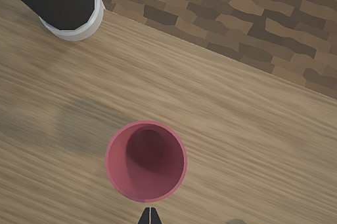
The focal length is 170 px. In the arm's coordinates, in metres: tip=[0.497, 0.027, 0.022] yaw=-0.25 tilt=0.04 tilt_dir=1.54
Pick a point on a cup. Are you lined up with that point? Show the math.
Cup: pixel (146, 161)
Where the gripper would land: (151, 173)
Gap right in the picture ≈ -0.008 m
Gap up in the picture ≈ 0.019 m
Picture right, in the arm's axes = (cos(yaw), sin(yaw)) = (cos(-0.25), sin(-0.25)) = (0.969, -0.247)
Picture up, in the arm's axes = (-sin(yaw), cos(yaw)) = (0.247, 0.969)
Move = gap right × picture right + gap up × picture up = -0.008 × (0.969, -0.247) + 0.019 × (0.247, 0.969) = (-0.003, 0.020) m
Target = tip + move = (0.497, 0.027) + (-0.003, 0.020) = (0.494, 0.047) m
Distance to move = √((-0.003)² + 0.020²) = 0.02022 m
Lined up (within 0.02 m)? 0.02022 ≥ 0.02, so no
